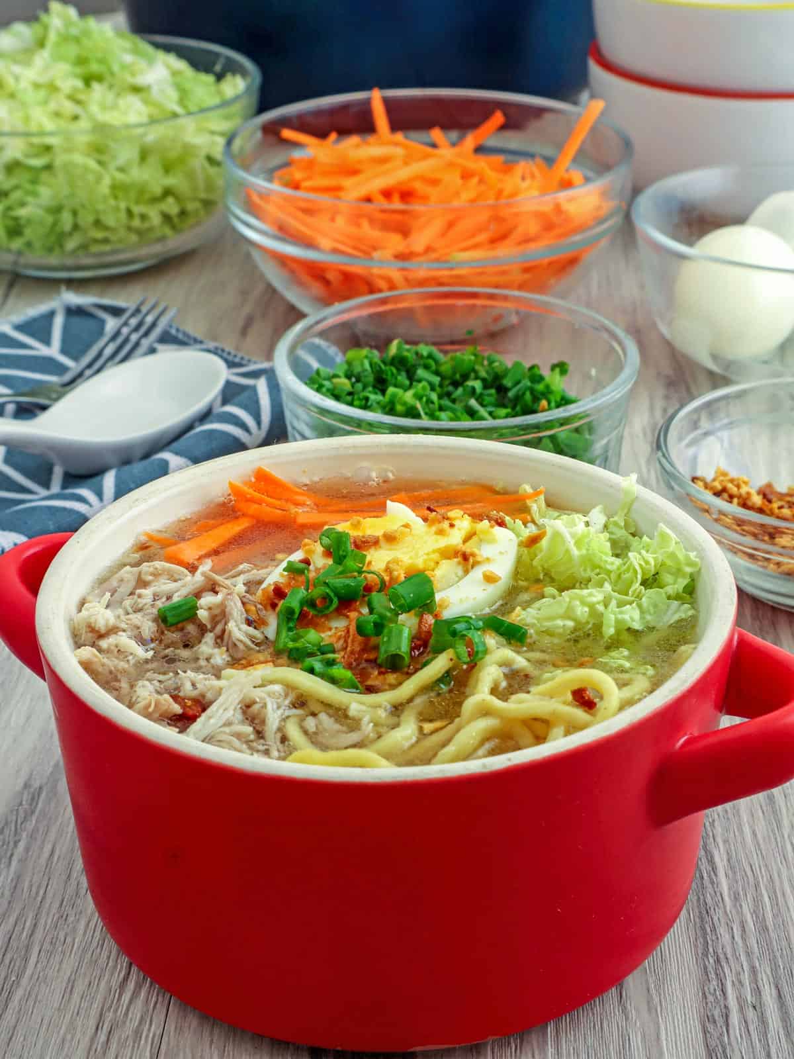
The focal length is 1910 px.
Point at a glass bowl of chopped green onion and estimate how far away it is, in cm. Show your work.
Position in the image: (462, 370)
Edge pixels: (274, 360), (633, 379)
Size in the image = sqrt((633 - 274)^2 + (379 - 360)^2) = 360 px
Physical size: about 11.7 cm
Distance = focal length * physical size / size in the image = 1910 * 11.7 / 360 = 62.1 cm
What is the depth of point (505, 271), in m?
0.696
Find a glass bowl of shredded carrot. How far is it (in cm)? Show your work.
Position in the image: (425, 190)
Edge pixels: (227, 200), (628, 184)
Size in the image = sqrt((628 - 227)^2 + (200 - 184)^2) = 401 px
Physical size: about 15.3 cm
Distance = focal length * physical size / size in the image = 1910 * 15.3 / 401 = 72.9 cm
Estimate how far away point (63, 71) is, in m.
0.799
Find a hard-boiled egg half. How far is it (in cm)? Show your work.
Position in the image: (432, 553)
Edge pixels: (280, 564), (515, 561)
Size in the image = sqrt((515 - 280)^2 + (564 - 561)^2) = 235 px
Physical size: about 5.8 cm
Distance = focal length * physical size / size in the image = 1910 * 5.8 / 235 = 47.1 cm
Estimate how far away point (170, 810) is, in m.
0.405
